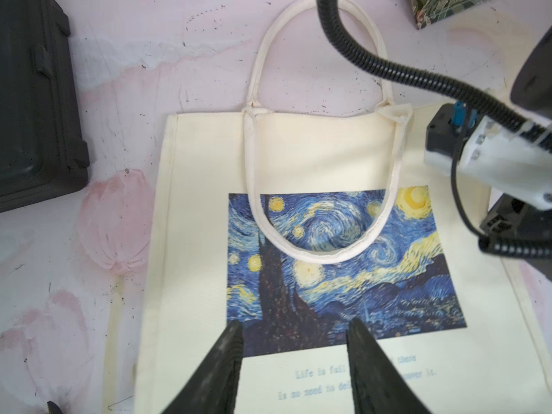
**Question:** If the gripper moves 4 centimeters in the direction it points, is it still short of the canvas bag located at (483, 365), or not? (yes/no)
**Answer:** yes

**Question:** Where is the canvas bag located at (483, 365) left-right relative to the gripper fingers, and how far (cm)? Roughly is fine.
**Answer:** Estimate: 20 centimeters right.

